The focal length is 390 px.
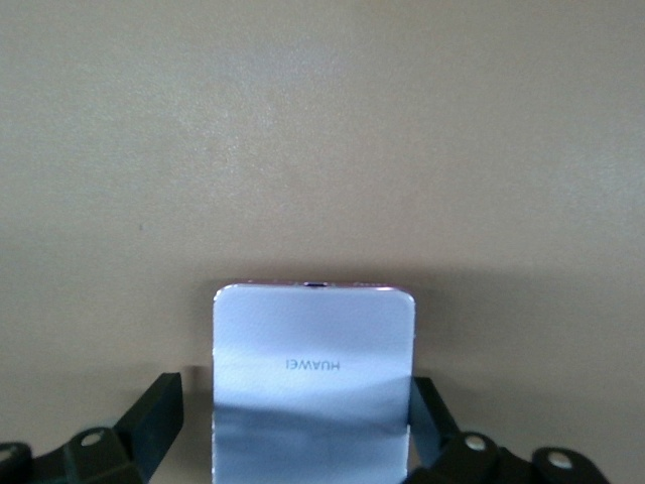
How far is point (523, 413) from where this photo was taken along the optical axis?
16.3cm

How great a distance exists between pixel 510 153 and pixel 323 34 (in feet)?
0.290

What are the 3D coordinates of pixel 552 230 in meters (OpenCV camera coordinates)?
(0.093, -0.005, 0.159)

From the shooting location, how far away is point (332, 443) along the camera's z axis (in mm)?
139

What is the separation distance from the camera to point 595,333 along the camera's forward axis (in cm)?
16.2

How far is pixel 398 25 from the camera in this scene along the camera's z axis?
153 millimetres

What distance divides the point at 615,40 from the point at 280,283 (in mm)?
164

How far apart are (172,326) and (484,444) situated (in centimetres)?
11.9

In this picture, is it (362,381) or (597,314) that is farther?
(597,314)

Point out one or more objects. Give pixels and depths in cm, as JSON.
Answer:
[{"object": "pale lilac-white phone", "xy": [313, 383], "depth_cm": 13.8}]

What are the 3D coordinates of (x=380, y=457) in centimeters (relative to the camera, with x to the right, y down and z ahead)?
(2.0, 7.7, 14.0)

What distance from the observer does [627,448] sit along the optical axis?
0.542 feet

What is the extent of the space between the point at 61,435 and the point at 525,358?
0.194m

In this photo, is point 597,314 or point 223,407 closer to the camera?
point 223,407

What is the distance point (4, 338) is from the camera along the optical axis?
0.512 ft

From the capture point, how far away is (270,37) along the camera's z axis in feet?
0.498

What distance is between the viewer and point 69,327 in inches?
6.16
